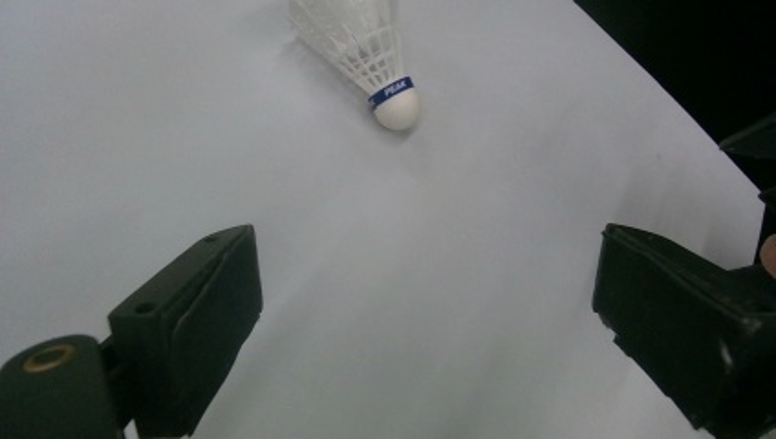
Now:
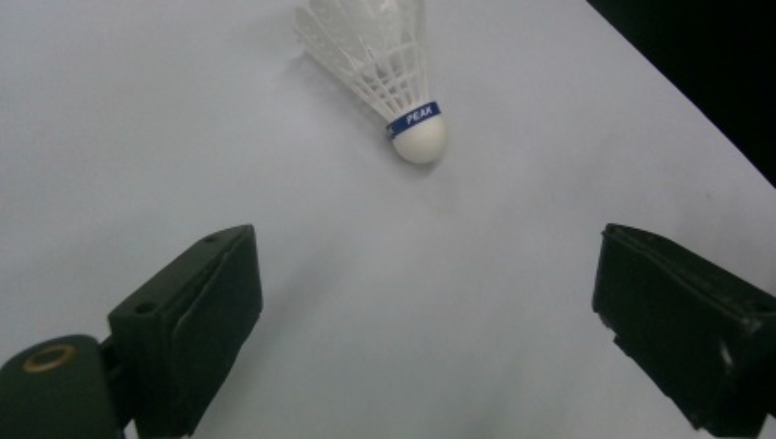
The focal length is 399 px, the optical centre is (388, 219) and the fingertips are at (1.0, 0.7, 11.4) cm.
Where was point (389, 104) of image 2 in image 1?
[370, 80]
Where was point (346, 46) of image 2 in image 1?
[332, 32]
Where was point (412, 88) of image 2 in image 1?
[389, 66]
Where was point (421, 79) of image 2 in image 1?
[397, 57]
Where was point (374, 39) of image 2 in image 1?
[355, 25]
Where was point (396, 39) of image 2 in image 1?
[373, 24]
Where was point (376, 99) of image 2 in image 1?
[358, 76]
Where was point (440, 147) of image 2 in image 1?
[414, 116]
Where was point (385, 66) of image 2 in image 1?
[366, 48]
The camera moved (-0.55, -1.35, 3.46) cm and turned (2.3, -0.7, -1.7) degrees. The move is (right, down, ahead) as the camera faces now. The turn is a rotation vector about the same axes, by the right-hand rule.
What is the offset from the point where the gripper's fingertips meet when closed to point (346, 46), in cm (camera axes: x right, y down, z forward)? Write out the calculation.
Match in image 1: (332, 32)
Lens distortion: small
With the camera's turn undone = (332, 32) rotated by (-2.3, 0.7, 1.7) degrees = (343, 50)
Parallax in y = 50 - 46 = 4 px, too small to triangulate
Depth ≈ 16.2 cm
Right of the camera = (x - centre x) * depth / focal length = (346 - 388) * 16.2 / 399 = -1.7 cm
Down from the camera = (y - centre y) * depth / focal length = (46 - 219) * 16.2 / 399 = -7.0 cm
From the fingertips = (right, down, depth) - fingertips = (-1.7, -7.0, 16.2) - (1.0, 0.7, 11.4) = (-2.7, -7.7, 4.8) cm
Between the fingers? no
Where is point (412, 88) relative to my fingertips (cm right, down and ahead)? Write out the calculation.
Match in image 1: (389, 66)
Lens distortion: small
With the camera's turn undone = (389, 66) rotated by (-2.3, 0.7, 1.7) degrees = (398, 84)
Parallax in x = 398 - 412 = -14 px
Pixels from centre = 398 - 388 = 10 px
Depth = (focal length * move right - pixels from centre * move ahead) / parallax = (399 * (-0.55) - 10 * 3.46) / (-14) = (-219.45 - 34.6) / (-14) = -254.05 / (-14) = 18.1 cm
Right of the camera = (x - centre x) * depth / focal length = (412 - 388) * 18.1 / 399 = 1.1 cm
Down from the camera = (y - centre y) * depth / focal length = (88 - 219) * 18.1 / 399 = -5.9 cm
From the fingertips = (right, down, depth) - fingertips = (1.1, -5.9, 18.1) - (1.0, 0.7, 11.4) = (0.1, -6.6, 6.7) cm
Between the fingers? no
